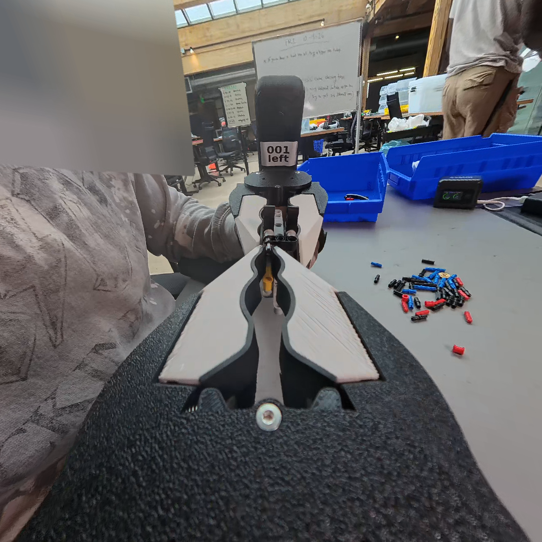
- For this image, determine the depth of the person @ (481, 73). [m]
- Around 0.87 m
- How far is it from the assembly @ (280, 238) over to the person @ (481, 73)? [m]
- Around 1.30 m
- Let me know the depth of point (431, 34). [m]
- Around 3.98 m
- From the camera's viewpoint, is point (47, 231) closer in than point (388, 145)?
- Yes
- For this image, determine the depth of the assembly @ (280, 238). [m]
- Around 0.16 m
- Tell me the distance between the camera and point (213, 126). [m]
- Around 4.67 m
- What distance is point (422, 329) from the camera at? [m]
- Around 0.25 m
- From the camera, how far is point (311, 80)? [m]
- Around 2.01 m
